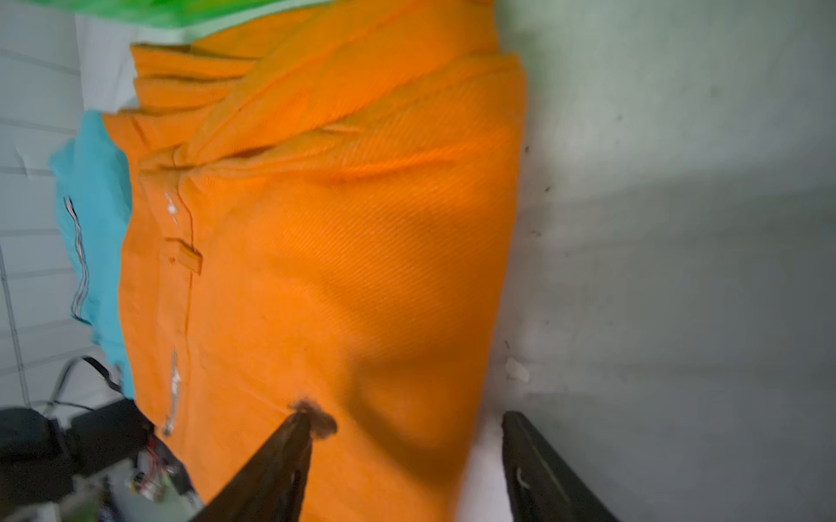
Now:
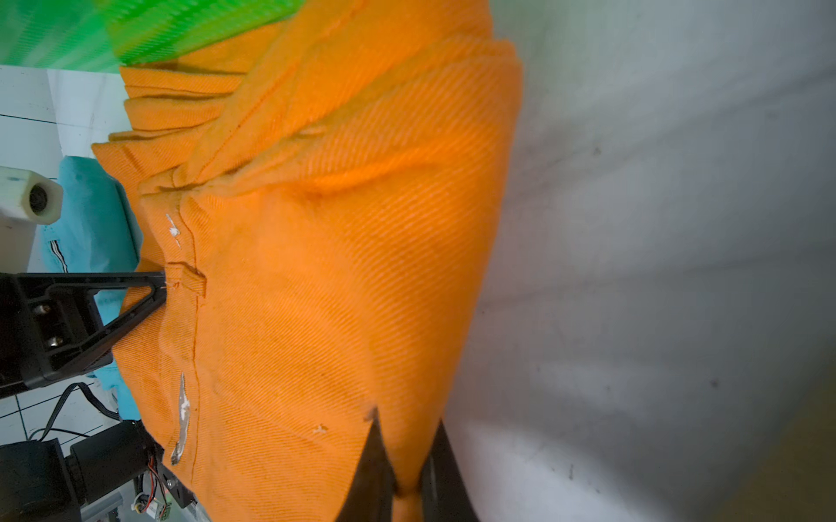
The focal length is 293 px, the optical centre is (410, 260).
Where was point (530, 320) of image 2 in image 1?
[694, 394]
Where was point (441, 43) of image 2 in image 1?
moved
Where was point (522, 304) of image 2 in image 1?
[684, 370]
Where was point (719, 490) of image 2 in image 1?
out of view
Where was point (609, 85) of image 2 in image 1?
out of view
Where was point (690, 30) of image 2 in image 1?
out of view
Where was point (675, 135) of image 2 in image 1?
out of view
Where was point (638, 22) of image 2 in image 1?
out of view
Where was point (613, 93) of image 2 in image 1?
out of view
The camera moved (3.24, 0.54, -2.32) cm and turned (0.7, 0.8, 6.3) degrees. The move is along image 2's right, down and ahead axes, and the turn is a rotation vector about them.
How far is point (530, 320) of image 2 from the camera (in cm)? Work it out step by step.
Same point in image 1: (694, 394)
Lens distortion: small, but non-square pixels can throw off triangulation
Estimated depth ≈ 9.5 cm
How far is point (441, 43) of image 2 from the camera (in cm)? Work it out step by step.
Same point in image 1: it moved, so can't triangulate
Estimated depth ≈ 7.2 cm
